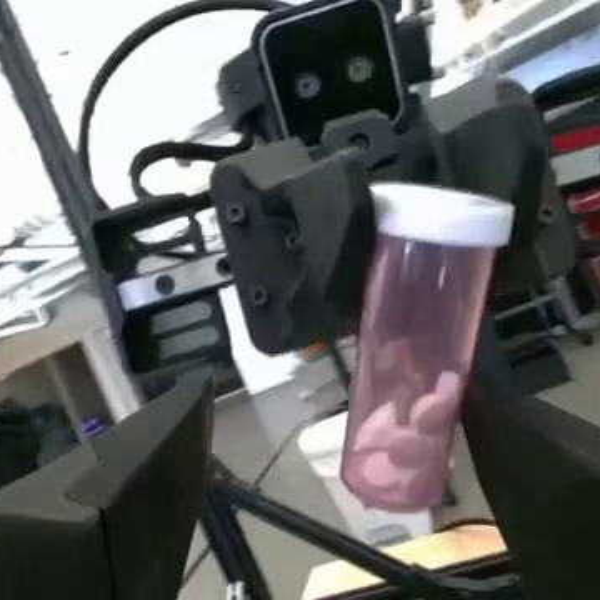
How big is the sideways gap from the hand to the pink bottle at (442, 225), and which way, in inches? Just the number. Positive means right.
0.7

